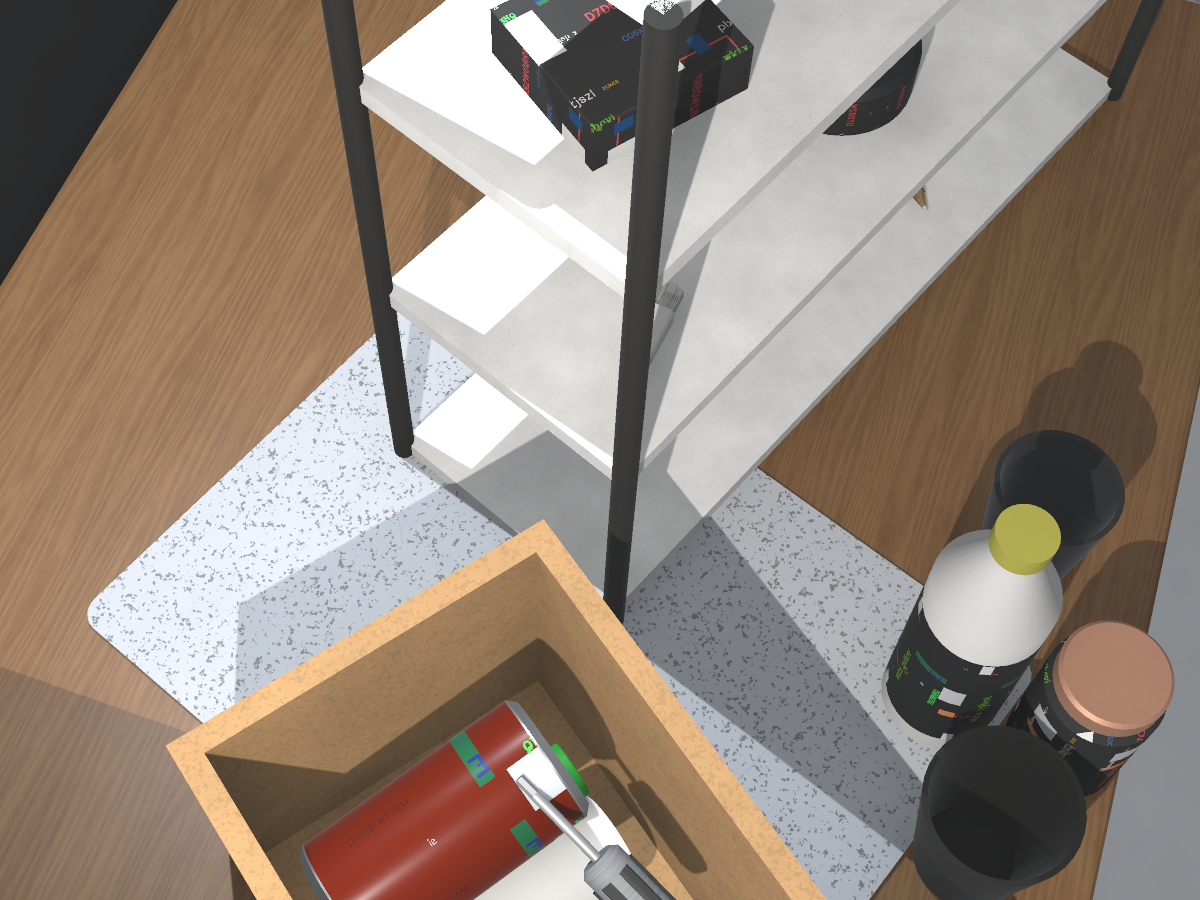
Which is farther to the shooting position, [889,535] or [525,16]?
[889,535]

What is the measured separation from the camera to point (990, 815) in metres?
0.930

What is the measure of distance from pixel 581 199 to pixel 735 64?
8.6cm

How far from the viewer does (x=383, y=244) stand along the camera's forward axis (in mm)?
843

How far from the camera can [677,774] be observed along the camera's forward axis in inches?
31.45

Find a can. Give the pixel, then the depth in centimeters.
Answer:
(449, 818), 77.4 centimeters

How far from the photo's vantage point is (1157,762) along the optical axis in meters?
1.828

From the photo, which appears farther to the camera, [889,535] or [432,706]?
[889,535]

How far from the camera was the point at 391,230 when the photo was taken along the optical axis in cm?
111.1

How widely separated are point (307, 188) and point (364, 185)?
13.41 inches

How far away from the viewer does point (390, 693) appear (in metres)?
0.843

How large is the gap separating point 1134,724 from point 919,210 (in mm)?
396

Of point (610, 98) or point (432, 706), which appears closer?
point (610, 98)

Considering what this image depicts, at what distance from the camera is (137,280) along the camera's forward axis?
42.80 inches

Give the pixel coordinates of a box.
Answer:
[602, 67]

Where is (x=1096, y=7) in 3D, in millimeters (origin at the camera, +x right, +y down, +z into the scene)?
(284, -253, 994)

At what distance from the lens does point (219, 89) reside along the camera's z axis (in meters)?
1.162

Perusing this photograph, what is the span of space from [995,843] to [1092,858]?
5.4cm

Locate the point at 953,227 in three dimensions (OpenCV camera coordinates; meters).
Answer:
(0.225, -0.142, 1.107)
